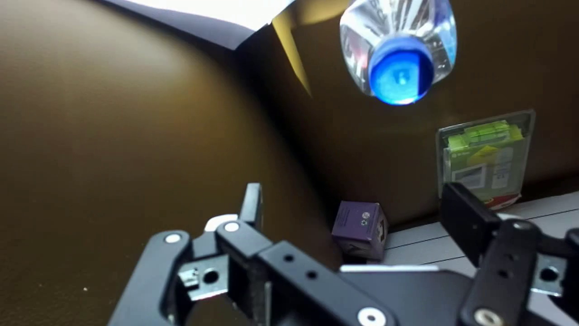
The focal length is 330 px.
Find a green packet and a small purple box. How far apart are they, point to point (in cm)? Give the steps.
Green packet: pixel (490, 158), depth: about 36.2 cm
Small purple box: pixel (360, 228), depth: about 46.6 cm
Offset in the image plane: about 15.5 cm
Depth offset = 46.6 - 36.2 = 10.4 cm
Straight-line distance = sqrt(offset in the image plane^2 + depth offset^2) = sqrt(15.5^2 + 10.4^2) = 18.7 cm
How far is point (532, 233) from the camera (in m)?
0.112
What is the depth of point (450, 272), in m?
0.098
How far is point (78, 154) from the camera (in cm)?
17.9
